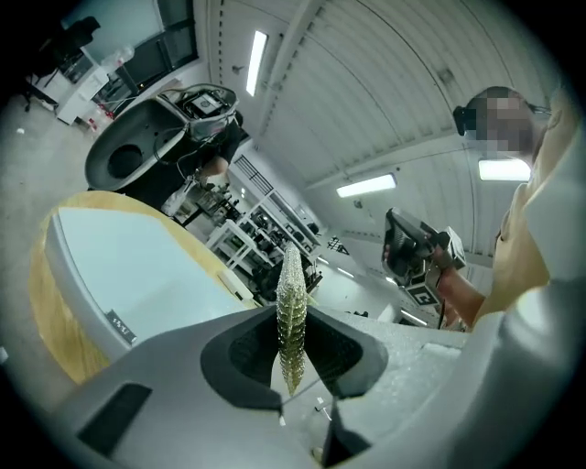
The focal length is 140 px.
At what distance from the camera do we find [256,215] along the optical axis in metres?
3.265

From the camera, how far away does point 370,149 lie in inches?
74.98

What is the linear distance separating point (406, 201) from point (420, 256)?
273.8cm

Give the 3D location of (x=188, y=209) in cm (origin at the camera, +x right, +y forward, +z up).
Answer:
(-261.1, 291.4, 70.9)

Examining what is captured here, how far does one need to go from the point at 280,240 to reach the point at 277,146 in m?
2.722

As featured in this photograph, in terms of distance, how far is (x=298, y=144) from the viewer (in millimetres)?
2980

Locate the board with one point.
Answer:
(127,267)

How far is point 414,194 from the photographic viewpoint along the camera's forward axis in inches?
74.29

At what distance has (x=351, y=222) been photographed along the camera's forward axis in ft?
13.500

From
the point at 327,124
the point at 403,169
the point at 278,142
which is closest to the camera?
the point at 403,169

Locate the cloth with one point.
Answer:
(291,301)

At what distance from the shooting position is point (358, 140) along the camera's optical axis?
1920 millimetres

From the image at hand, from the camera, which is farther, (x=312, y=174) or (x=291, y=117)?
(x=312, y=174)

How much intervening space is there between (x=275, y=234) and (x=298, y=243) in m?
0.676

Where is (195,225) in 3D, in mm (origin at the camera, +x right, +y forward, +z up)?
(-2561, 3171, 318)

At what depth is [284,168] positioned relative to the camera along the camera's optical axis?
14.382 feet

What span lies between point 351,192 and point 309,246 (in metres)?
1.994

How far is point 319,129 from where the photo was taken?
7.425 feet

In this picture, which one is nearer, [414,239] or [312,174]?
[414,239]
